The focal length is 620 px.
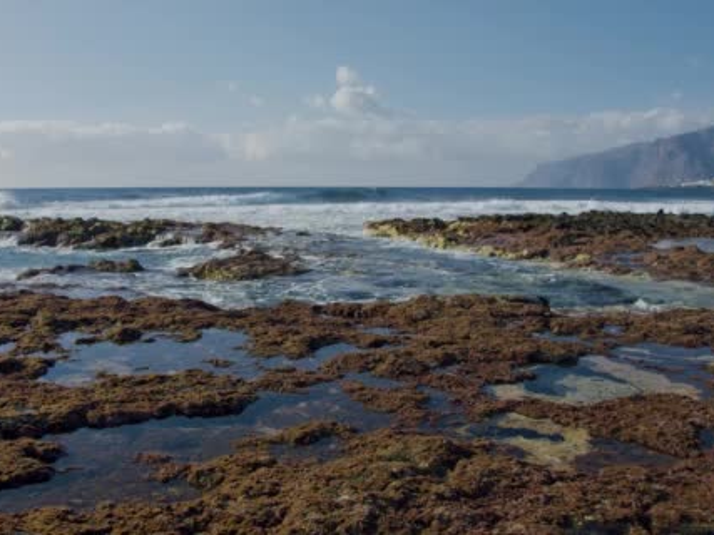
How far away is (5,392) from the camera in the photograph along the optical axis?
32.0 ft

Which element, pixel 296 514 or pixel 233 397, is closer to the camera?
pixel 296 514

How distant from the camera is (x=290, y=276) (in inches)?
867

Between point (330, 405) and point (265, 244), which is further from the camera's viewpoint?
point (265, 244)

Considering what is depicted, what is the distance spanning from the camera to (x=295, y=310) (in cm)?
1611

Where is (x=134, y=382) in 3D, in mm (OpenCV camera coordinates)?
(-3707, 1909, 10271)

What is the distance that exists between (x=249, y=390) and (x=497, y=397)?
3916 mm

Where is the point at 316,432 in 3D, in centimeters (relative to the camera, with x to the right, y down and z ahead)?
(-53, 217, 821)

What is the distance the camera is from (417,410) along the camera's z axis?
9175mm

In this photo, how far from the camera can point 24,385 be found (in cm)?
1013

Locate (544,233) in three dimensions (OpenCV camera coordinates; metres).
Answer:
(9.03, -1.65, 30.45)

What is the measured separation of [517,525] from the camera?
575 cm

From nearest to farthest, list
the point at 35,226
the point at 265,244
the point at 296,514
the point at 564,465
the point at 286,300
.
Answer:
the point at 296,514 < the point at 564,465 < the point at 286,300 < the point at 265,244 < the point at 35,226

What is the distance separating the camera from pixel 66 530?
19.0 feet

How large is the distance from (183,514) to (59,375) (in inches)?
238

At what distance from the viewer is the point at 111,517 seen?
605 cm

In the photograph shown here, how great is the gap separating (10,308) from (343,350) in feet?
30.2

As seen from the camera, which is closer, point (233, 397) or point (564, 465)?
point (564, 465)

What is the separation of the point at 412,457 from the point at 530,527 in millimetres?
1790

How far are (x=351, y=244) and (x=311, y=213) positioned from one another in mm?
27071

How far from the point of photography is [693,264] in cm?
2249

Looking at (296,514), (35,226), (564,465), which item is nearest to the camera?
(296,514)

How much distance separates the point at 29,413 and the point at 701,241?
2920cm
